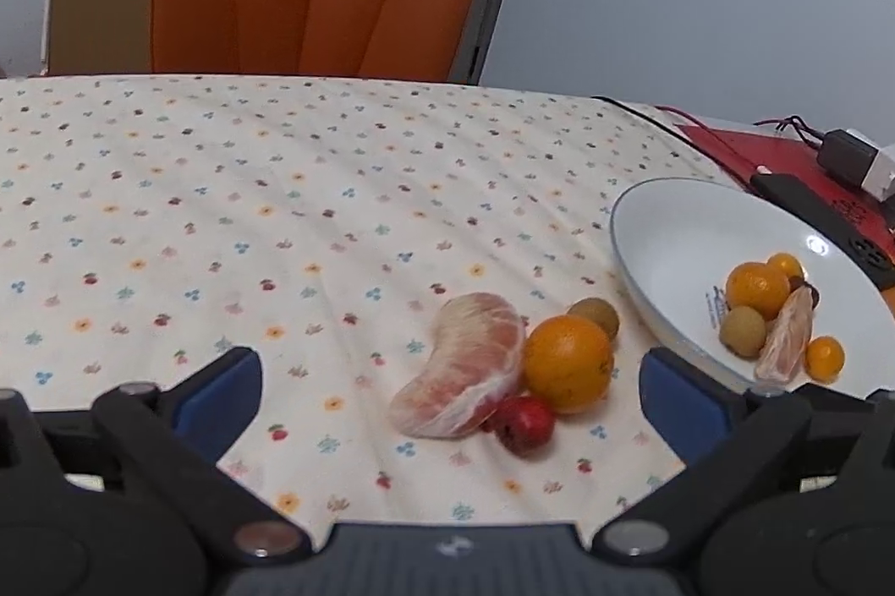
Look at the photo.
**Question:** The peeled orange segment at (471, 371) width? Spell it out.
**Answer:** four centimetres

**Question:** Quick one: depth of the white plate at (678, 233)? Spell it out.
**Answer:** forty centimetres

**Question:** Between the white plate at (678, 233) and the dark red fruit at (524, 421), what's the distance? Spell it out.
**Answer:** twenty-one centimetres

